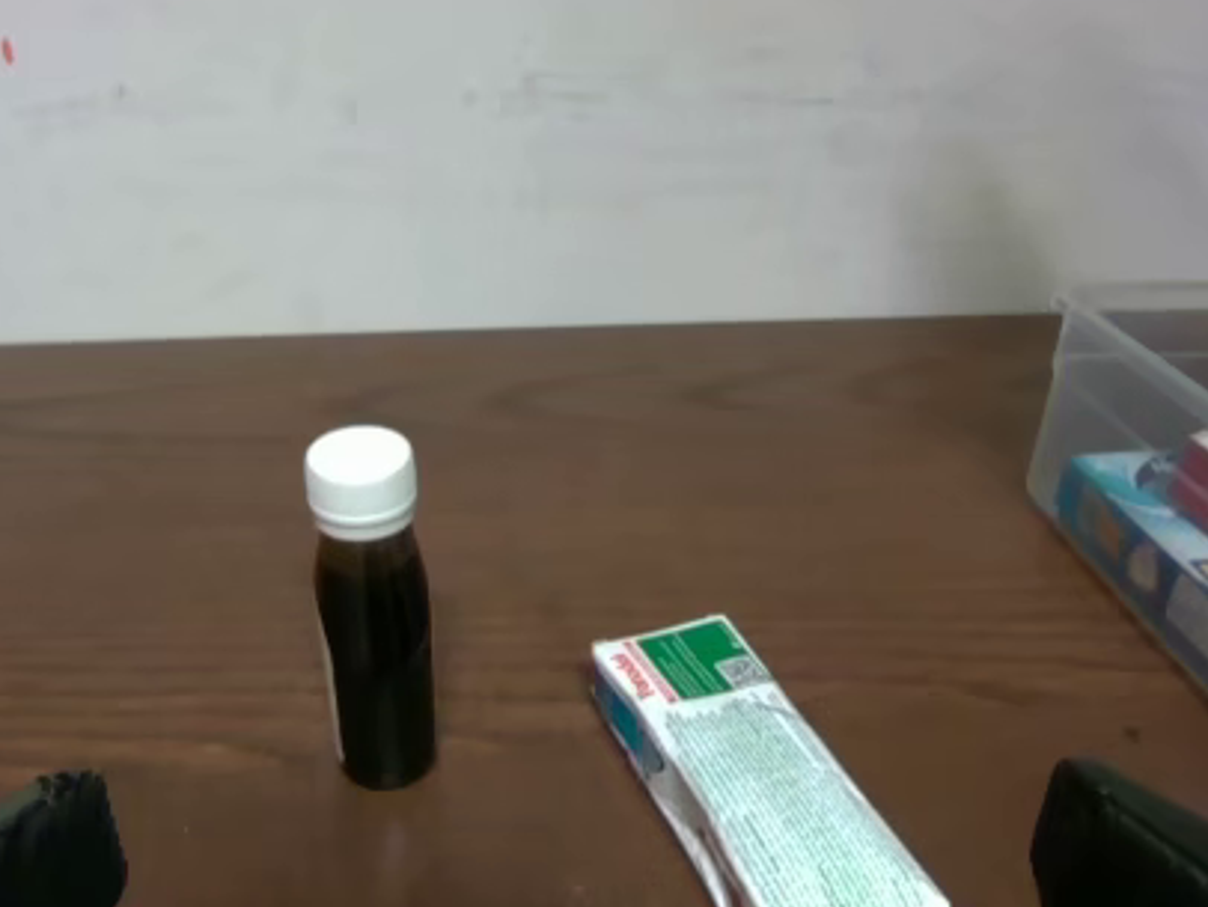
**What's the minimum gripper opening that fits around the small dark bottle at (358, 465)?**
~3.0 centimetres

